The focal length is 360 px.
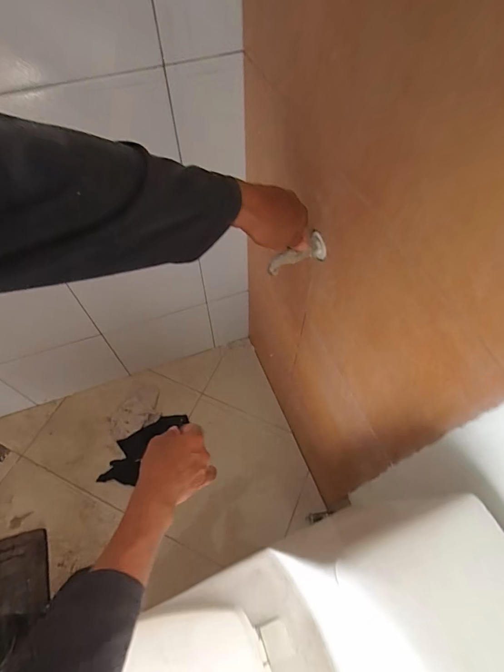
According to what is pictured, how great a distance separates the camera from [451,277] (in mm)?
299

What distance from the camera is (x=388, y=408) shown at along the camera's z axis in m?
0.493

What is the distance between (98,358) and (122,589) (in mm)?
890

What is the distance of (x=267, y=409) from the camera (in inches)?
47.39

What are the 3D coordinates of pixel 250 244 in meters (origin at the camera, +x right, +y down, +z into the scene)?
(-0.003, -0.239, 0.948)

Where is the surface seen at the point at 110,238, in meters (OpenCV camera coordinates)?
(-0.117, -0.081, 0.302)

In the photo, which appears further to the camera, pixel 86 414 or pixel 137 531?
pixel 86 414

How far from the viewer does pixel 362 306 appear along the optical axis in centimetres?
47.3

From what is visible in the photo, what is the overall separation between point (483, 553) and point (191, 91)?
27.79 inches

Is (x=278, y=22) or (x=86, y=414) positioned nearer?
(x=278, y=22)

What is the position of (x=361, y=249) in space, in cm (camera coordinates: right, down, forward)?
(13.0, -10.2, 43.1)

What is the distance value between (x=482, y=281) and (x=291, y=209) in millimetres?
228

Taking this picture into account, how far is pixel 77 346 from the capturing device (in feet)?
3.381

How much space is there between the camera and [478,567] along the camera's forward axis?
29.6 cm

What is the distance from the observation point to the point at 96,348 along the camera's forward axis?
1.075 meters

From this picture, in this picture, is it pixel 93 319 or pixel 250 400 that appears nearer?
pixel 93 319

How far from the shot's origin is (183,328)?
3.760 ft

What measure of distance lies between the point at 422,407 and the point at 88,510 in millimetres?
1034

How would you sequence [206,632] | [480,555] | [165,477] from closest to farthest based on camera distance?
[480,555] → [165,477] → [206,632]

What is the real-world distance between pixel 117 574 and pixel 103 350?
84.4cm

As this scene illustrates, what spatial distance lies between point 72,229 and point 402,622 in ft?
1.345

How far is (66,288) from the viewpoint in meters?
0.878

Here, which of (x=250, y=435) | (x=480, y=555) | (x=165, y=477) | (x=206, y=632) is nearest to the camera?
(x=480, y=555)
